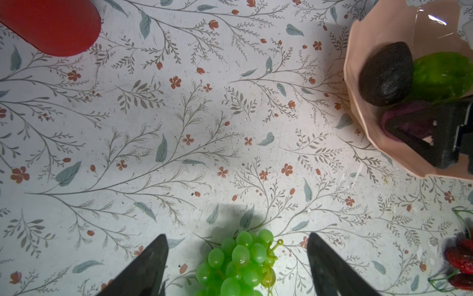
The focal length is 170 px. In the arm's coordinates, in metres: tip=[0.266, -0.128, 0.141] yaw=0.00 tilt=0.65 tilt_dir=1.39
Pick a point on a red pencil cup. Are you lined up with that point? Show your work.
Red pencil cup: at (58, 26)
Spot straight below the gripper: (221, 207)
Error right in the picture ≈ -0.188 m
Error up in the picture ≈ 0.193 m
Picture right, in the arm's axes = (cos(yaw), sin(yaw)) = (cos(0.00), sin(0.00)) = (1.000, 0.000)
Picture up, in the arm's axes = (-sin(yaw), cos(yaw)) = (0.000, 1.000)
Move = error right * picture right + error up * picture up = -0.188 * (1.000, 0.000) + 0.193 * (0.000, 1.000) = (-0.188, 0.193) m
Target = tip + move = (0.266, -0.128) + (-0.188, 0.193) = (0.078, 0.065) m
Distance to move = sqrt((-0.188)^2 + 0.193^2) = 0.269 m
Lined up (within 0.02 m)? 0.269 >= 0.02, so no
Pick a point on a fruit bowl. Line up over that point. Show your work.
Fruit bowl: at (424, 26)
Spot straight below the gripper: (221, 207)
Error right in the picture ≈ 0.301 m
Error up in the picture ≈ 0.246 m
Picture right, in the arm's axes = (cos(yaw), sin(yaw)) = (cos(0.00), sin(0.00)) = (1.000, 0.000)
Picture up, in the arm's axes = (-sin(yaw), cos(yaw)) = (0.000, 1.000)
Move = error right * picture right + error up * picture up = 0.301 * (1.000, 0.000) + 0.246 * (0.000, 1.000) = (0.301, 0.246) m
Target = tip + move = (0.266, -0.128) + (0.301, 0.246) = (0.567, 0.118) m
Distance to move = sqrt(0.301^2 + 0.246^2) = 0.389 m
Lined up already (within 0.02 m)? 0.389 >= 0.02, so no
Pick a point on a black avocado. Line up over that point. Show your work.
Black avocado: at (386, 74)
Spot straight below the gripper: (221, 207)
Error right in the picture ≈ 0.218 m
Error up in the picture ≈ 0.163 m
Picture right, in the arm's axes = (cos(yaw), sin(yaw)) = (cos(0.00), sin(0.00)) = (1.000, 0.000)
Picture up, in the arm's axes = (-sin(yaw), cos(yaw)) = (0.000, 1.000)
Move = error right * picture right + error up * picture up = 0.218 * (1.000, 0.000) + 0.163 * (0.000, 1.000) = (0.218, 0.163) m
Target = tip + move = (0.266, -0.128) + (0.218, 0.163) = (0.484, 0.035) m
Distance to move = sqrt(0.218^2 + 0.163^2) = 0.272 m
Lined up already (within 0.02 m)? 0.272 >= 0.02, so no
